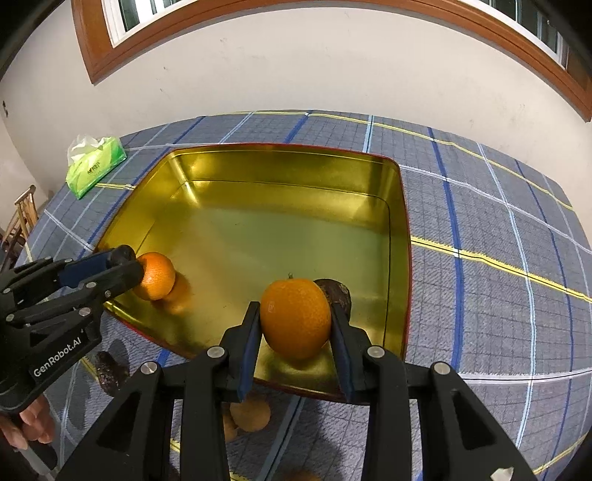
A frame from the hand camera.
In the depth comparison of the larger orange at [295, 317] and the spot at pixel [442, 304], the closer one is the larger orange at [295, 317].
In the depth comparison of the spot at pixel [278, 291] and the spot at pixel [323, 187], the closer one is the spot at pixel [278, 291].
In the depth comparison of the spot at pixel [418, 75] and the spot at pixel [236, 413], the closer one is the spot at pixel [236, 413].
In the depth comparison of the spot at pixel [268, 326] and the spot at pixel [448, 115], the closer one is the spot at pixel [268, 326].
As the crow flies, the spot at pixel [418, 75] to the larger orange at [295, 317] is 50.8 cm.
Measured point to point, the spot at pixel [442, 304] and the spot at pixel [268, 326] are 13.6 cm apart.
